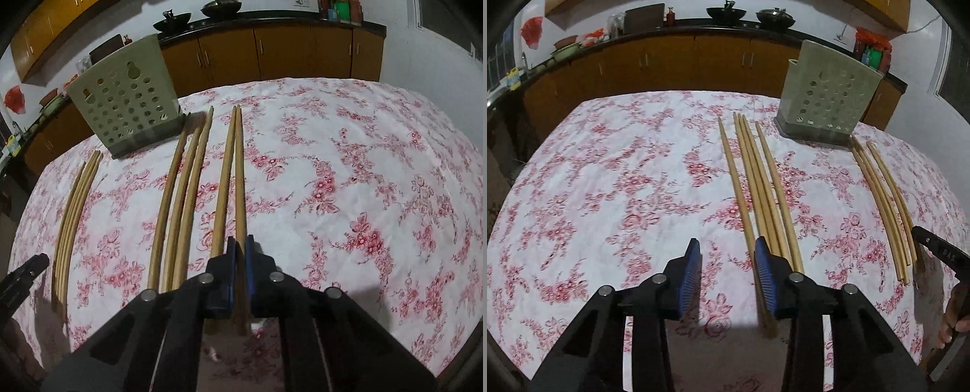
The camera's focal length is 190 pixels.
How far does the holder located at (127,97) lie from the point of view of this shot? 17.2 cm
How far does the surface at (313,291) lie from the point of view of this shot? 7.2 cm
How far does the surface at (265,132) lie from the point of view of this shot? 20.9 cm
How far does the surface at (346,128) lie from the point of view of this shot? 19.6 cm
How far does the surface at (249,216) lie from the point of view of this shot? 14.5 cm
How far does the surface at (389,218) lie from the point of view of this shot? 11.9 cm
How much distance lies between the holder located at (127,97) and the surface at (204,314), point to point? 23.7 cm
